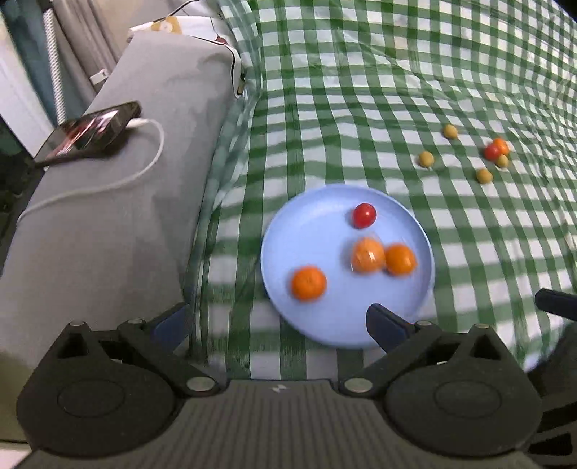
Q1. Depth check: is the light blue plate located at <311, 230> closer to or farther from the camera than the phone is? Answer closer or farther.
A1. Farther

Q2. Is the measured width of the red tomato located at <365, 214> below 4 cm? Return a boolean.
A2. True

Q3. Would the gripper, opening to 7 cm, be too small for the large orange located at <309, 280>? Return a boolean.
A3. False

